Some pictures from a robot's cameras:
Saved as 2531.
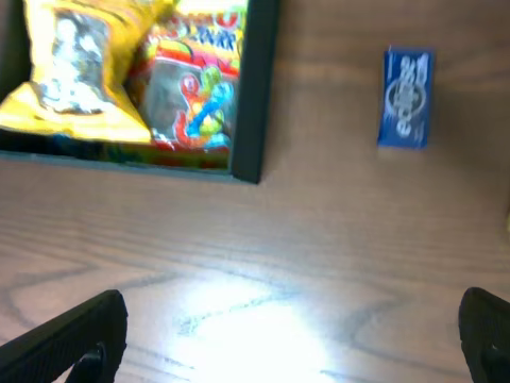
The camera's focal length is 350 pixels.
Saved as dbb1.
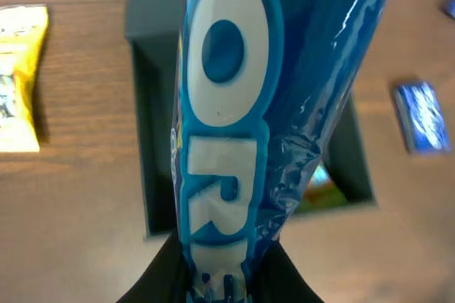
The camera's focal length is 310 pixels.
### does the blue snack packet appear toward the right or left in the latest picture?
right

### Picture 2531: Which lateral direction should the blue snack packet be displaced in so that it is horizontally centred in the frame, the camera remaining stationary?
left

